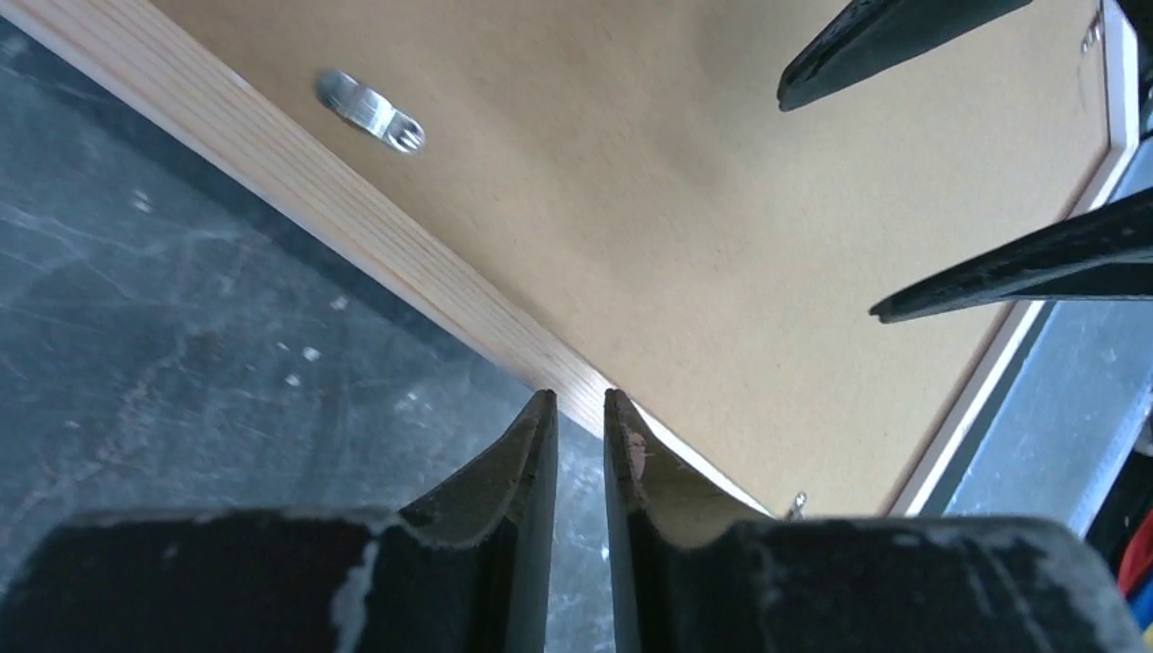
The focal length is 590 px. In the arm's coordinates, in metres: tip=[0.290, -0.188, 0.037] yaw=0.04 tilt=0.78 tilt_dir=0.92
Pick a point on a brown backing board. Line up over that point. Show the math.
Brown backing board: at (694, 225)
Going straight down, the gripper lands at: (545, 379)
Gap right in the picture ≈ 0.056 m
Gap up in the picture ≈ 0.038 m
Picture right, in the arm's axes = (cos(yaw), sin(yaw)) = (cos(0.04), sin(0.04)) = (0.999, 0.040)
Picture up, in the arm's axes = (-sin(yaw), cos(yaw)) = (-0.040, 0.999)
Move = gap right · picture right + gap up · picture up = 0.056 · (0.999, 0.040) + 0.038 · (-0.040, 0.999) = (0.054, 0.040) m
Goal = tip + move = (0.290, -0.188) + (0.054, 0.040) = (0.344, -0.148) m
Distance to move = √(0.054² + 0.040²) = 0.067 m
Lined up before the move (within 0.02 m)? 0.067 ≥ 0.02, so no
